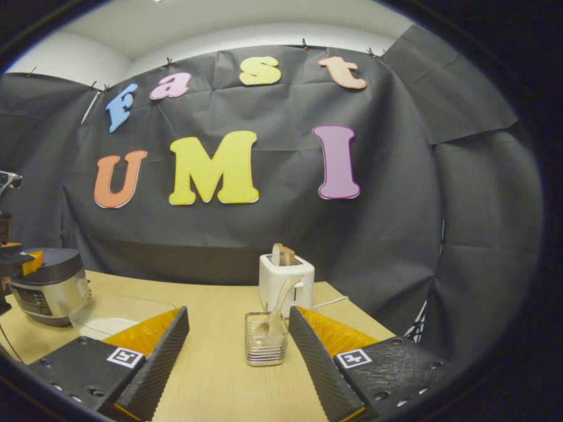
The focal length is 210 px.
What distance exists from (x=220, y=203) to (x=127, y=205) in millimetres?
436

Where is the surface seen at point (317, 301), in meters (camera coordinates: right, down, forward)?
(0.135, 0.332, 0.628)

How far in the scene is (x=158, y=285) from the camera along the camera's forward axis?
2.140 ft

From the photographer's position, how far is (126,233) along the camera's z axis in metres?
0.704

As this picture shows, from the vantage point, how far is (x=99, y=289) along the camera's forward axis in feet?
1.618

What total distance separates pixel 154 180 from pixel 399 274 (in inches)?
43.15

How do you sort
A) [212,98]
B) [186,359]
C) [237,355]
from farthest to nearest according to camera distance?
[212,98]
[237,355]
[186,359]

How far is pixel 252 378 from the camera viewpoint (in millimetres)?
247

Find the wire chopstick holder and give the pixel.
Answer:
(265, 348)

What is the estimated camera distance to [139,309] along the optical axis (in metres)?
0.381

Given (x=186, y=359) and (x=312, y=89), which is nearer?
(x=186, y=359)

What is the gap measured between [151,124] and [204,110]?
0.281 meters

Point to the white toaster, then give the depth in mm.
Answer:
(270, 282), 504 mm

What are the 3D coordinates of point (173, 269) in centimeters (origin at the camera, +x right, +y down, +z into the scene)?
(-43.3, 26.6, 72.3)

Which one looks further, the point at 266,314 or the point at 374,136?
the point at 374,136

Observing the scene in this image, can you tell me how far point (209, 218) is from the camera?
726 millimetres

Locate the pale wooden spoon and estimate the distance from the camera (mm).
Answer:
(278,308), 368 mm

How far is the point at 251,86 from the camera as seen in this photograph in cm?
79.4

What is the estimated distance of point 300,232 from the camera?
0.730 m

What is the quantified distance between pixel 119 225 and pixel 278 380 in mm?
899
